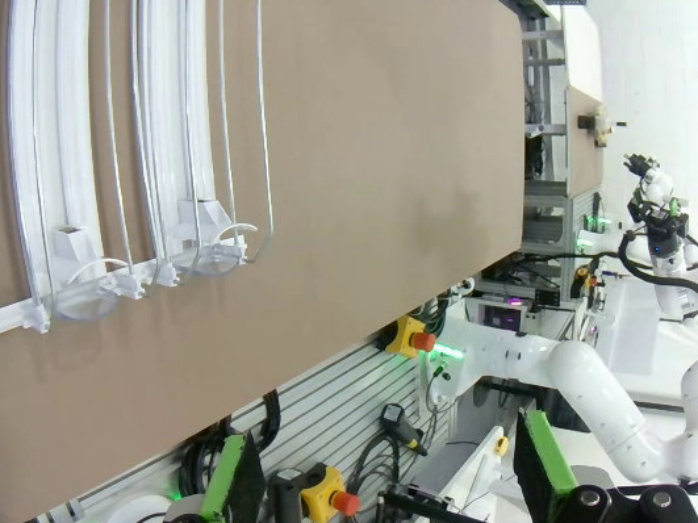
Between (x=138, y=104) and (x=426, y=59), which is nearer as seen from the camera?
(x=138, y=104)

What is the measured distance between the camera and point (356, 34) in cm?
56.3

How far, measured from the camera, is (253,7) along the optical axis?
0.429 metres

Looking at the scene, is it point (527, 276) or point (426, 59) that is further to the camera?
point (527, 276)

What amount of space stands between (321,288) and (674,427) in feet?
17.160

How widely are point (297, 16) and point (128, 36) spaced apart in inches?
8.27

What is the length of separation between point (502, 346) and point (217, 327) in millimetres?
729

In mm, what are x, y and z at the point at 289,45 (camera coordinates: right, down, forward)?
(-65, -234, 476)

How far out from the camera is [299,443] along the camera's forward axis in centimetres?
77.7

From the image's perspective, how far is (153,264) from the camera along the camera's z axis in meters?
0.378

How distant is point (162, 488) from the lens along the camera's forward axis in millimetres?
546

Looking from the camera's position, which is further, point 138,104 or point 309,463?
point 309,463

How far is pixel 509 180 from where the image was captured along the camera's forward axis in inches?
41.33

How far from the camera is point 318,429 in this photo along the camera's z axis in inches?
32.09

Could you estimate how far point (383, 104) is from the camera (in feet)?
2.050

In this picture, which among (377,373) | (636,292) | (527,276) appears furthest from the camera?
(527,276)

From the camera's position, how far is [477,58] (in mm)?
851

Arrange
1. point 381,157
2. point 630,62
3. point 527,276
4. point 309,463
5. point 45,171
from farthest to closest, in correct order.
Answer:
point 630,62 → point 527,276 → point 309,463 → point 381,157 → point 45,171

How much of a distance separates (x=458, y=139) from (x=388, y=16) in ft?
0.926

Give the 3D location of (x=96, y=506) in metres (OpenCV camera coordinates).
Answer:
(-0.314, 0.289, 0.469)

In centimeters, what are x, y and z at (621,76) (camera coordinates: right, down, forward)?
(256.0, -183.4, 381.5)

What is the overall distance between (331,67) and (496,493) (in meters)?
1.129

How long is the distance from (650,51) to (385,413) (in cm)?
443.0
